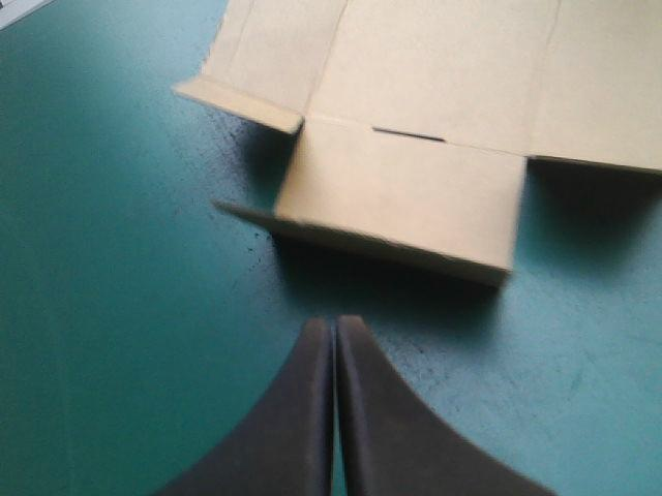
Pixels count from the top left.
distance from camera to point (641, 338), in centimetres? roughly 31.1 centimetres
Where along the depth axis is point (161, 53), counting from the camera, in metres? roughly 0.525 metres
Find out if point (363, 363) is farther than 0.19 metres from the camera no
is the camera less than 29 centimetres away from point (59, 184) no
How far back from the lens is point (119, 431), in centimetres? roughly 35.0 centimetres
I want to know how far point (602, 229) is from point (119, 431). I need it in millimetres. roughly 353 millimetres
